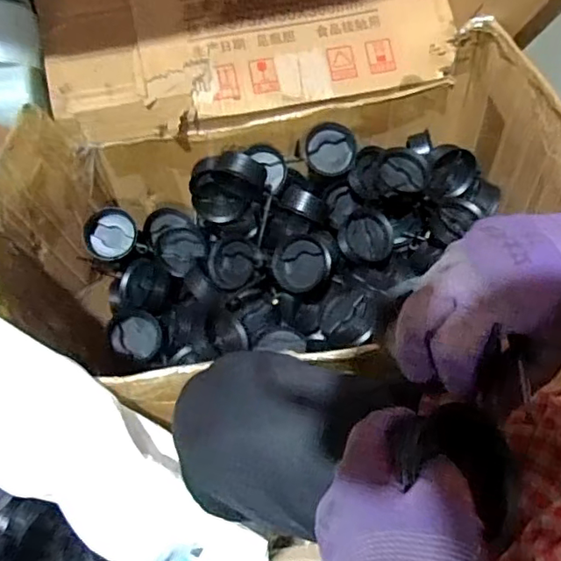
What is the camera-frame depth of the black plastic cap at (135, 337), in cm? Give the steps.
Edge pixels: (108, 335), (162, 335)
Physical size parallel to the image plane ≈ 7.5 cm
Size in pixels = 162 − 108 = 54 px
Focal length ≈ 560 px
Depth = focal length × physical size ÷ size in pixels = 560 × 7.5 ÷ 54 = 77.8 cm
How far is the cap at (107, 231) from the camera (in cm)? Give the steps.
Edge pixels: (83, 233), (138, 233)
Physical size parallel to the image plane ≈ 7.9 cm
Size in pixels = 138 − 83 = 55 px
Depth = focal length × physical size ÷ size in pixels = 560 × 7.9 ÷ 55 = 80.4 cm
